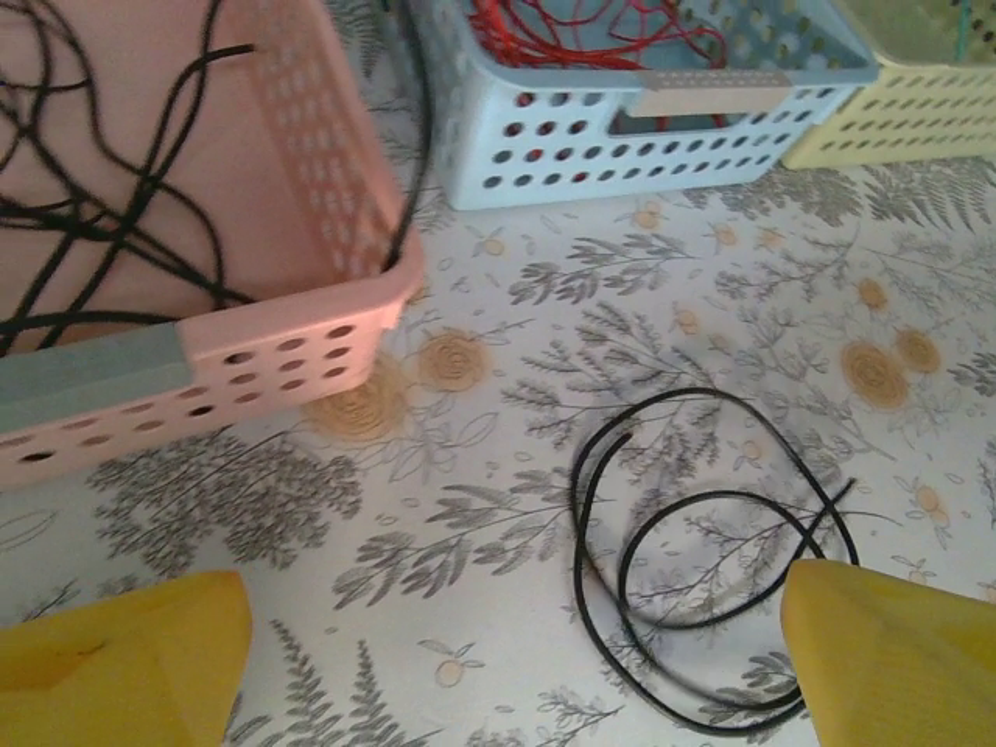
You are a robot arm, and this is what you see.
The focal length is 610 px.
Centering the tool tip on the blue basket seen at (685, 133) calls for a sideways translation of 0.081 m to the right.
The depth of the blue basket seen at (685, 133) is 0.277 m.
The tool-frame vertical offset from the gripper line to the blue basket seen at (685, 133) comes out to 0.051 m up.
